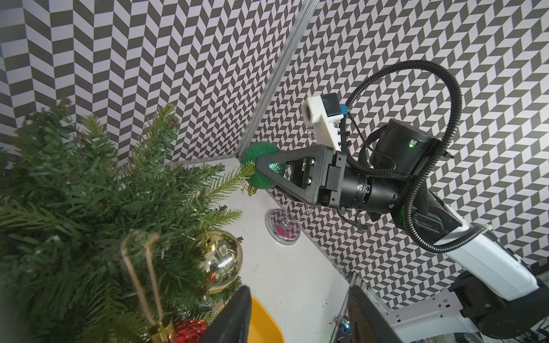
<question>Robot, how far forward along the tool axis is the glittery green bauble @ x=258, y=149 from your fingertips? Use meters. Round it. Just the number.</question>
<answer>0.16</answer>
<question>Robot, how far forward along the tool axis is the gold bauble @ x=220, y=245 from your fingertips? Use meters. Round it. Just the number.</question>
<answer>0.07</answer>
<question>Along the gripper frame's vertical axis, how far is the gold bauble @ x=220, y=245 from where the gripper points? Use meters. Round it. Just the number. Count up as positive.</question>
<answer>-0.04</answer>
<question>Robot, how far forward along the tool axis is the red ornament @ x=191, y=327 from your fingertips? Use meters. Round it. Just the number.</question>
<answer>0.01</answer>
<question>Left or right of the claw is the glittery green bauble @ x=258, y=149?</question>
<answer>left</answer>
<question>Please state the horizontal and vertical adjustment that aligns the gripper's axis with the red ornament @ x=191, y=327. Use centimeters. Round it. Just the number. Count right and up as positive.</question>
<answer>[-6, -5]</answer>
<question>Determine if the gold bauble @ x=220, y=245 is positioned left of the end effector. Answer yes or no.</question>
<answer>yes</answer>
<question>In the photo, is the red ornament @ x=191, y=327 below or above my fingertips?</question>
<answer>below</answer>
